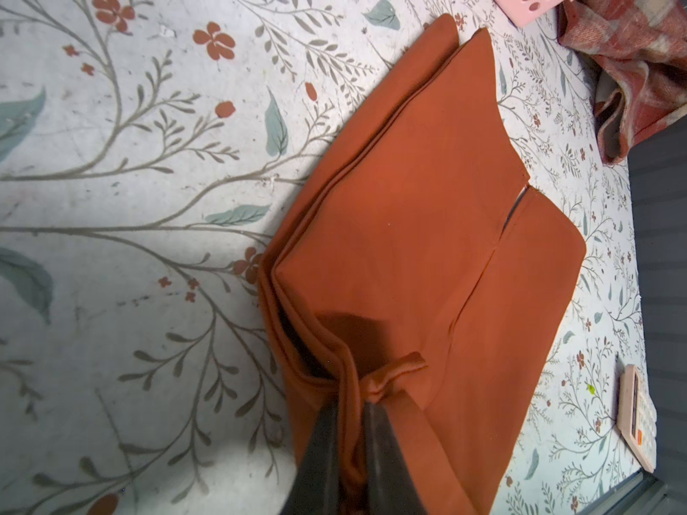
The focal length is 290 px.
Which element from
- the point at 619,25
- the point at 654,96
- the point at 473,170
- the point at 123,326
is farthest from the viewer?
the point at 654,96

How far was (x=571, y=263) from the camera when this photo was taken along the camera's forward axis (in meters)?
0.298

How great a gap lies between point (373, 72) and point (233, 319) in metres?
0.159

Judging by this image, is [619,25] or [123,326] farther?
[619,25]

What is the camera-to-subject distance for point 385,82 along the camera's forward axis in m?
0.180

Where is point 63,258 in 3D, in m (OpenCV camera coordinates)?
(-0.092, 0.000, 0.096)

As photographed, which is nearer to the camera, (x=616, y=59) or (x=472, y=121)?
(x=472, y=121)

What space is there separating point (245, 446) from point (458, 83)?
25.0 cm

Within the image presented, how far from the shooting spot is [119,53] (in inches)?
4.33

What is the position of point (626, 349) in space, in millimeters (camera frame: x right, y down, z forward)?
(395, 119, 396)

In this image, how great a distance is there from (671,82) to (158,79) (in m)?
0.640

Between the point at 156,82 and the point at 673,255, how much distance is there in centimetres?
72.6

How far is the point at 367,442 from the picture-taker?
76 mm

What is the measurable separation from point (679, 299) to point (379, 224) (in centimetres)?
60.9

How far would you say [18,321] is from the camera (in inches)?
3.53

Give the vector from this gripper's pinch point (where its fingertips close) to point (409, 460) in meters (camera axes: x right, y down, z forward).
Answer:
(0.023, 0.019, 0.010)

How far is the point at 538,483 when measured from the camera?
0.797 feet

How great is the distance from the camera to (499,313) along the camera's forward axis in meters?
0.225

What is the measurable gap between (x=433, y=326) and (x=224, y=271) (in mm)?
124

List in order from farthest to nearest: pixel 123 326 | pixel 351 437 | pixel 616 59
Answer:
1. pixel 616 59
2. pixel 123 326
3. pixel 351 437

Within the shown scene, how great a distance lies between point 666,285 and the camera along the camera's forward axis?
0.474m

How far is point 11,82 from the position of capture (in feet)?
0.307

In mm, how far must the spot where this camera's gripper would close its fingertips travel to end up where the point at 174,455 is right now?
68

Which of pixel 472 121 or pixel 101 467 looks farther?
pixel 472 121

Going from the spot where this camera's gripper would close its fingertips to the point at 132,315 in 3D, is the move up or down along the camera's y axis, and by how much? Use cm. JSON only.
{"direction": "up", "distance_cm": 3.1}

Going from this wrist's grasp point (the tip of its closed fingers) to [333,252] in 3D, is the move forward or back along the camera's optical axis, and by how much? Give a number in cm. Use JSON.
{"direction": "forward", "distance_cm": 5.1}

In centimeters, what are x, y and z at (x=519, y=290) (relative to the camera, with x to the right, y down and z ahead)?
(15.1, 2.6, 24.4)
